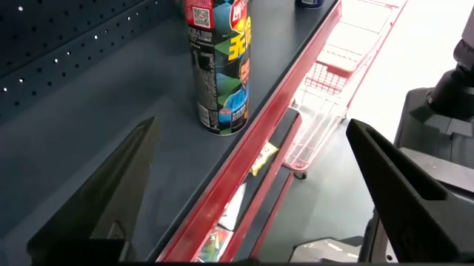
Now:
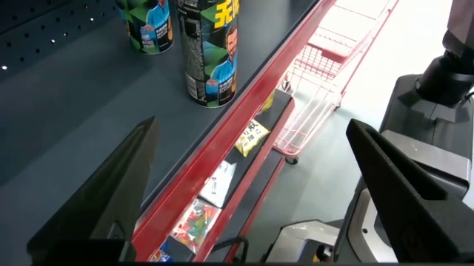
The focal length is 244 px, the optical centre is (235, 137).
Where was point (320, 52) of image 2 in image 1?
[325, 67]
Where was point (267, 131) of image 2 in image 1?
[276, 149]
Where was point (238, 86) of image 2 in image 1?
[250, 112]
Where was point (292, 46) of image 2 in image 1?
[300, 68]
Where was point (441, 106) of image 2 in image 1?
[457, 121]
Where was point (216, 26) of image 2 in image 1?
[230, 58]
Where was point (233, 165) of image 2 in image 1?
[243, 186]
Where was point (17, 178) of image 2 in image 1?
[29, 218]
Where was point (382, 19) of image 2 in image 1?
[385, 32]
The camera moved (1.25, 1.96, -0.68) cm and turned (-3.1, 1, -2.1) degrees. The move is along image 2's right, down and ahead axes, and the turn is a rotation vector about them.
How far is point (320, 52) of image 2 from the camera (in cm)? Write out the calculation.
Match in image 1: (325, 67)
Lens distortion: small
Without the rotation = (325, 67) rotated by (3.1, -1, 2.1) degrees = (324, 56)
Shift in x = 324 - 320 = 4 px, too small to triangulate
Depth by eye ≈ 79.5 cm
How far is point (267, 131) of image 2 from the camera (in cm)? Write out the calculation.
Match in image 1: (276, 149)
Lens distortion: small
Without the rotation = (276, 149) rotated by (3.1, -1, 2.1) degrees = (271, 137)
Shift in y = 137 - 131 = 6 px, too small to triangulate
Depth by eye ≈ 82.3 cm
